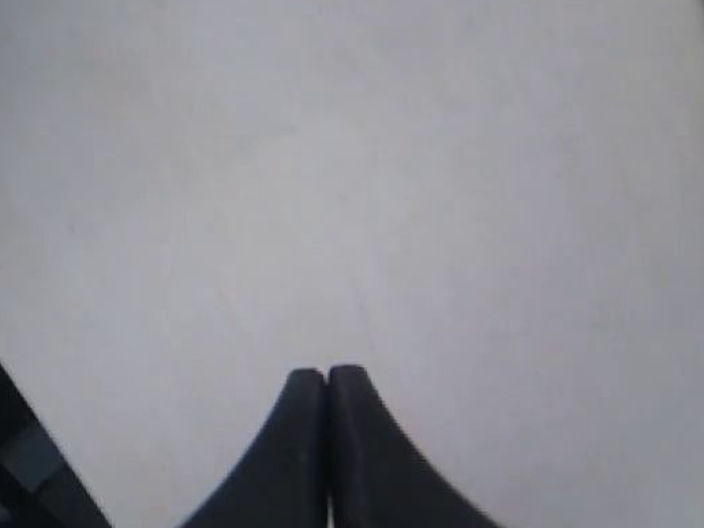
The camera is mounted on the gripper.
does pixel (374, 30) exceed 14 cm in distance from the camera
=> Yes.
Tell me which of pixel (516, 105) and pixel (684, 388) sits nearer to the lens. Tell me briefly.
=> Between pixel (516, 105) and pixel (684, 388), the one that comes first in depth is pixel (516, 105).
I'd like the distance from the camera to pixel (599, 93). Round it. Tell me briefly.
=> Pixel (599, 93) lies at roughly 33 cm from the camera.
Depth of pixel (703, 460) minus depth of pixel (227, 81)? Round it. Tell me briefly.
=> Behind pixel (227, 81), at a greater camera distance, sits pixel (703, 460), by 10 cm.
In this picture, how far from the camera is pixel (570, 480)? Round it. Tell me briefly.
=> The estimated depth of pixel (570, 480) from the camera is 37 cm.
